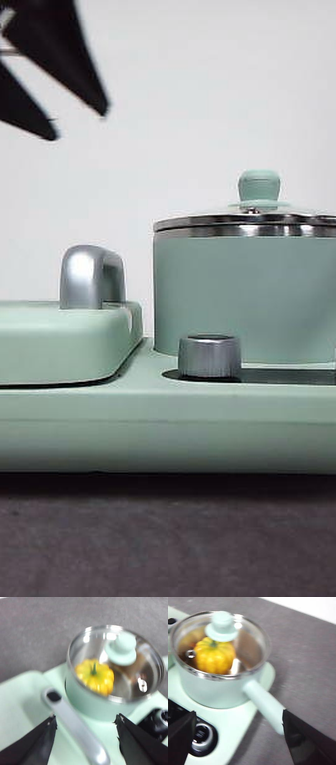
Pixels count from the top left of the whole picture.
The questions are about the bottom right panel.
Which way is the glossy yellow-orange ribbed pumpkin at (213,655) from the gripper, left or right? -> left
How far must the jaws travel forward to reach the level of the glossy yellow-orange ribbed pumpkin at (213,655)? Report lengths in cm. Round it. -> approx. 20 cm
